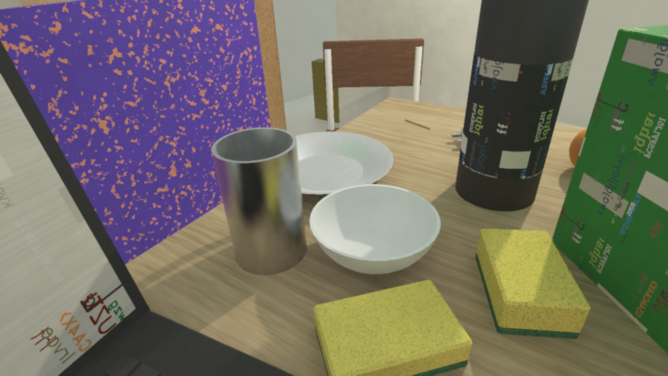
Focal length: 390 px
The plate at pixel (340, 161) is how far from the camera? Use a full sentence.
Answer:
The distance from the camera to the plate at pixel (340, 161) is 52.6 centimeters.
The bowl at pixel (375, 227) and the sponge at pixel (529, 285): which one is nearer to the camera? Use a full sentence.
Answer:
Of the sponge at pixel (529, 285) and the bowl at pixel (375, 227), the one nearer the lens is the sponge.
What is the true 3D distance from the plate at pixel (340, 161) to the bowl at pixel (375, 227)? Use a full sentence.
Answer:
A string stretched from the plate at pixel (340, 161) to the bowl at pixel (375, 227) would measure 15.5 centimeters.
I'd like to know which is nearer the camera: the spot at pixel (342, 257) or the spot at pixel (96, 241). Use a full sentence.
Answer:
Measured from the camera, the closer of the spot at pixel (342, 257) and the spot at pixel (96, 241) is the spot at pixel (96, 241).
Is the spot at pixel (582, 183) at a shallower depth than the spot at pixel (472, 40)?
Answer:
Yes
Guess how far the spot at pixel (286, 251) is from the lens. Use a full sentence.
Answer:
The spot at pixel (286, 251) has a depth from the camera of 34.4 centimeters.
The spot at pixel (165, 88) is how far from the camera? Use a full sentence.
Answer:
The estimated depth of the spot at pixel (165, 88) from the camera is 72.9 centimeters.
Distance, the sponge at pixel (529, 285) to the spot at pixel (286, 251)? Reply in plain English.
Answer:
Straight-line distance, the sponge at pixel (529, 285) to the spot at pixel (286, 251): 19.4 centimeters.
